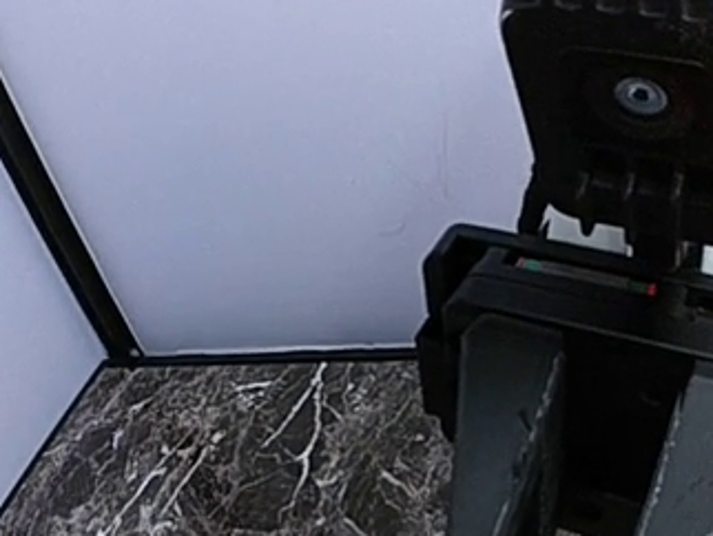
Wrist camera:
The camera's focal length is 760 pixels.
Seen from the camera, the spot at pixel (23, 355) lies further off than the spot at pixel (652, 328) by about 26.2 inches.
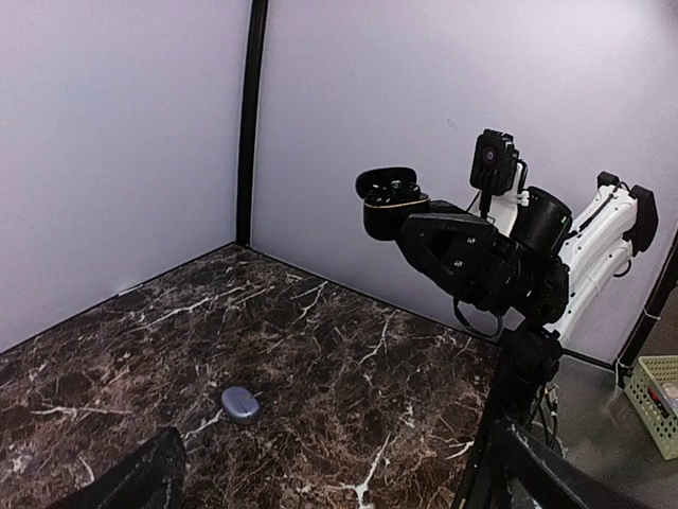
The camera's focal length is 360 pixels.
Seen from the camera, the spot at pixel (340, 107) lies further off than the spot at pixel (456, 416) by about 10.2 inches.
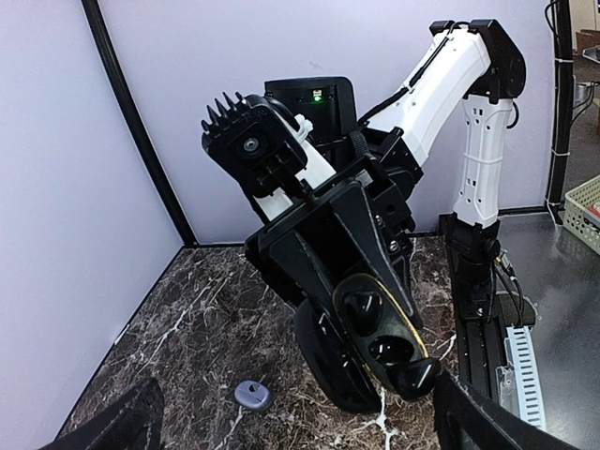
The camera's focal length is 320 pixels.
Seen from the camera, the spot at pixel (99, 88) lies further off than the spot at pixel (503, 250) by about 5.2 inches.
